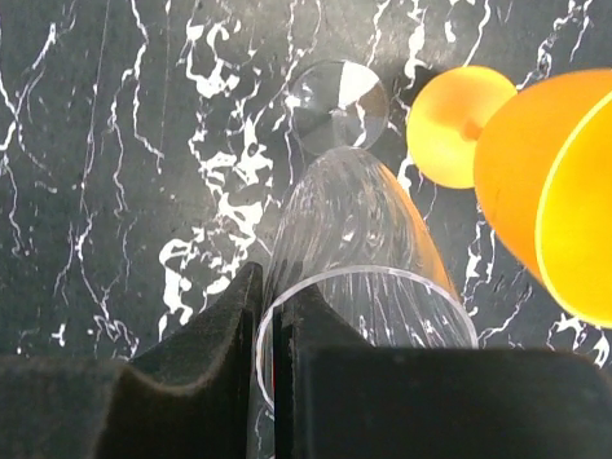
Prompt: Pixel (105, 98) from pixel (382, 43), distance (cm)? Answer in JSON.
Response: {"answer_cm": 16.4}

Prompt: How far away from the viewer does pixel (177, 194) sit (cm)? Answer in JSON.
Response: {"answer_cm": 31.2}

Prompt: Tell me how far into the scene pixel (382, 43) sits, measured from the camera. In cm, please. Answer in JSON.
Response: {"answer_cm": 29.2}

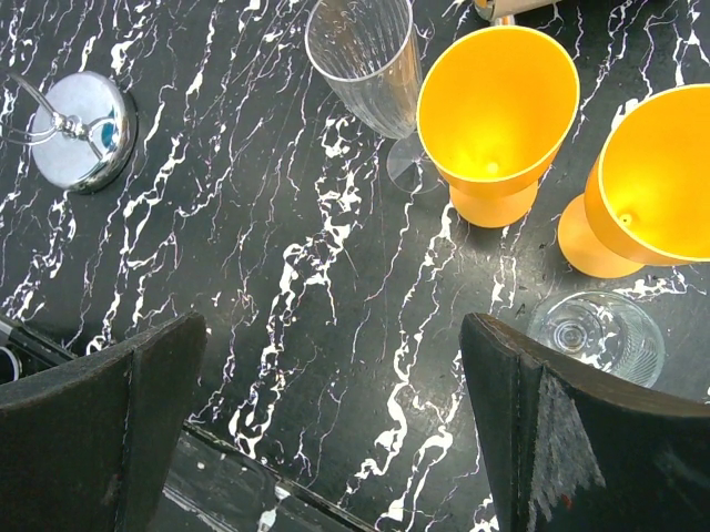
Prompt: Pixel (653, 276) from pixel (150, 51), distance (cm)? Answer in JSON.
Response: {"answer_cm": 57.0}

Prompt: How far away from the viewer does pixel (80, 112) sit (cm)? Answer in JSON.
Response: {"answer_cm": 50.0}

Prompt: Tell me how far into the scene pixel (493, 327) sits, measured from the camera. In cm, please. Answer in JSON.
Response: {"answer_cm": 12.5}

